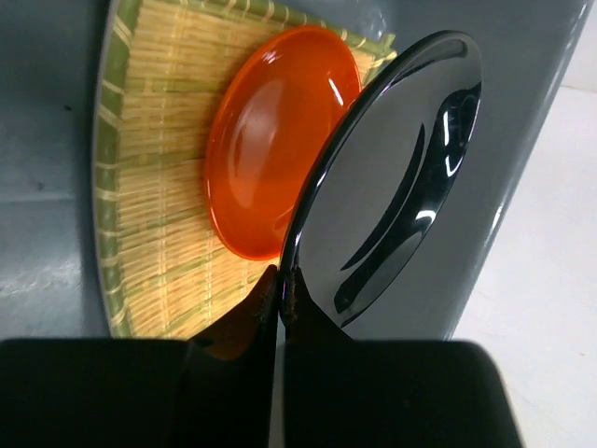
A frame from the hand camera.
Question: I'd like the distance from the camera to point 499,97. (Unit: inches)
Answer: 11

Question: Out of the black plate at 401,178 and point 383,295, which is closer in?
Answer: black plate at 401,178

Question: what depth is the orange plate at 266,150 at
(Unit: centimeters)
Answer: 23

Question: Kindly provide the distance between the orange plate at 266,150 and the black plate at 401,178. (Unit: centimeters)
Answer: 8

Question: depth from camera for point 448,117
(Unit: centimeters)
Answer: 20

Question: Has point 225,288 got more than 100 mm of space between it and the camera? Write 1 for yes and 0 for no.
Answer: 1

